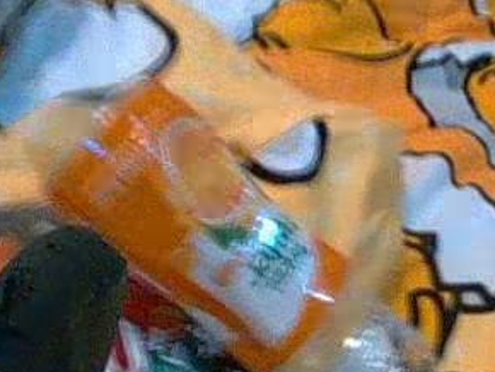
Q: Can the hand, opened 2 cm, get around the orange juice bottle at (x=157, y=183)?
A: No.
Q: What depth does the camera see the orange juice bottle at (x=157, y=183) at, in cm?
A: 20.6 cm.
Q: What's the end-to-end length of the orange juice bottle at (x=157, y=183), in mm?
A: 92 mm.
